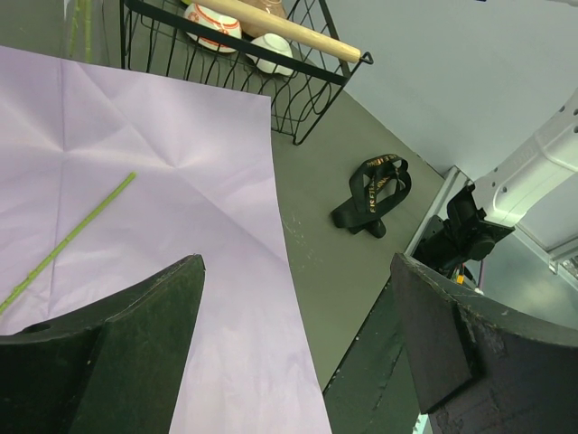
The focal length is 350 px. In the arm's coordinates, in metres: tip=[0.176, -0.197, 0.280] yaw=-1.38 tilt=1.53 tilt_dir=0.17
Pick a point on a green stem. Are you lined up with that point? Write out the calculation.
Green stem: at (32, 275)
Spot straight below the gripper: (186, 388)
Error right in the picture ≈ -0.165 m
Error up in the picture ≈ 0.084 m
Picture right, in the arm's axes = (cos(yaw), sin(yaw)) = (cos(-1.38), sin(-1.38)) = (0.190, -0.982)
Picture up, in the arm's axes = (-sin(yaw), cos(yaw)) = (0.982, 0.190)
Move = error right * picture right + error up * picture up = -0.165 * (0.190, -0.982) + 0.084 * (0.982, 0.190) = (0.051, 0.178) m
New position = tip + move = (0.176, -0.197) + (0.051, 0.178) = (0.227, -0.019) m
Distance to move = sqrt(0.051^2 + 0.178^2) = 0.185 m
Lined up (within 0.02 m)? 0.185 >= 0.02, so no
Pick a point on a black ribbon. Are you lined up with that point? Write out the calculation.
Black ribbon: at (359, 212)
Spot straight below the gripper: (186, 388)
Error right in the picture ≈ 0.224 m
Error up in the picture ≈ 0.283 m
Picture right, in the arm's axes = (cos(yaw), sin(yaw)) = (cos(-1.38), sin(-1.38)) = (0.190, -0.982)
Picture up, in the arm's axes = (-sin(yaw), cos(yaw)) = (0.982, 0.190)
Move = error right * picture right + error up * picture up = 0.224 * (0.190, -0.982) + 0.283 * (0.982, 0.190) = (0.320, -0.166) m
New position = tip + move = (0.176, -0.197) + (0.320, -0.166) = (0.496, -0.363) m
Distance to move = sqrt(0.320^2 + (-0.166)^2) = 0.360 m
Lined up (within 0.02 m)? 0.360 >= 0.02, so no
